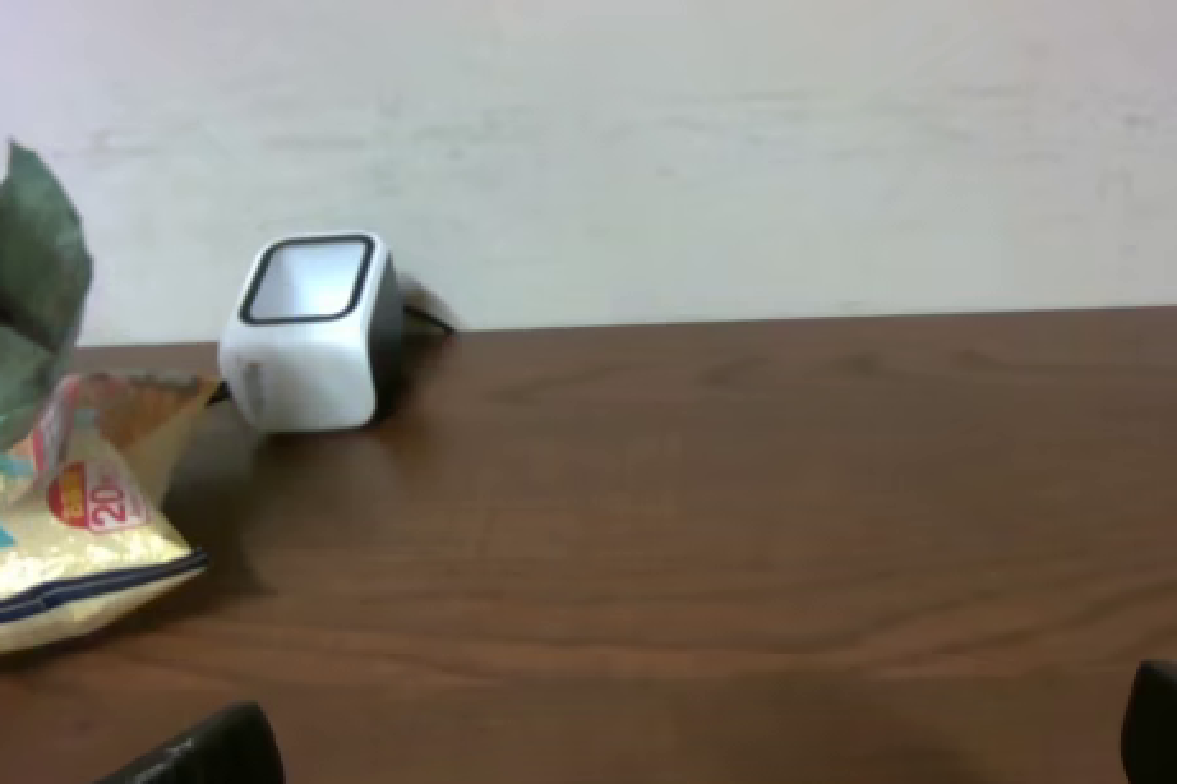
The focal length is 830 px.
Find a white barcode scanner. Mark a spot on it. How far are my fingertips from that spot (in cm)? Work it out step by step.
Where the fingertips would meet: pixel (677, 760), depth ≈ 9.5 cm
White barcode scanner: pixel (310, 356), depth ≈ 47.0 cm
Ahead = object depth - fingertip depth = 47.0 - 9.5 = 37.5 cm
Right of the fingertips ≈ -21.0 cm
Down from the fingertips ≈ -9.2 cm
Distance = √(ahead² + right² + down²) = √(37.5² + (-21.0)² + (-9.2)²) = 44.0 cm
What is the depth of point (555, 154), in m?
0.550
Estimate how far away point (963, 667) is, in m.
0.313
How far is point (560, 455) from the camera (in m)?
0.461
